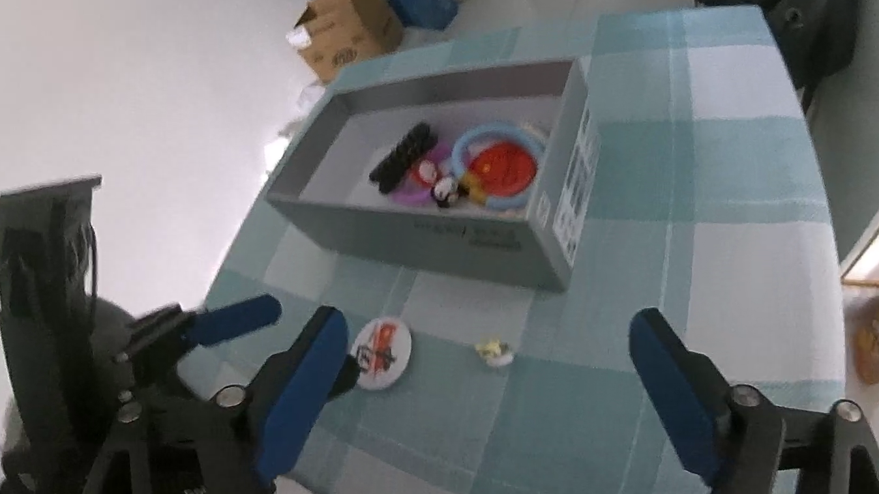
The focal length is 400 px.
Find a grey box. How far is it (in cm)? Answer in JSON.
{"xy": [322, 188], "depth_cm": 26.4}
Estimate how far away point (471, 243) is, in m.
0.17
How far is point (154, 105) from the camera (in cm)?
71.5
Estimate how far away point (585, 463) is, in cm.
13.3
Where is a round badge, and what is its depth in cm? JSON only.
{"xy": [380, 350], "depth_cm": 19.2}
